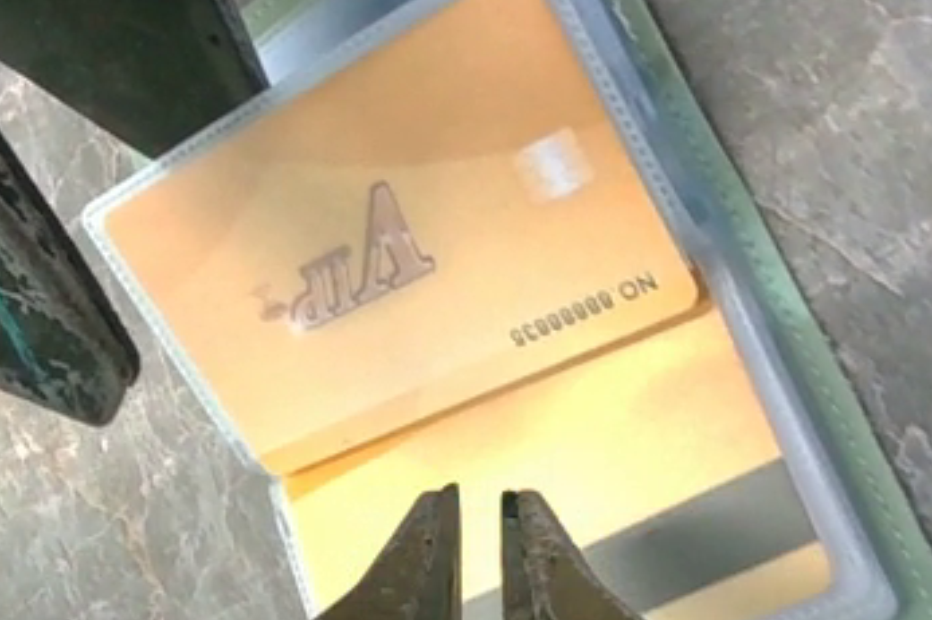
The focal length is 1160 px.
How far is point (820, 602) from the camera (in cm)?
16.1
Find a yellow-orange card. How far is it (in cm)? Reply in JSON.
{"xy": [390, 245], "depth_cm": 17.7}
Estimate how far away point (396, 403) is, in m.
0.19
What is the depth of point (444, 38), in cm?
16.1
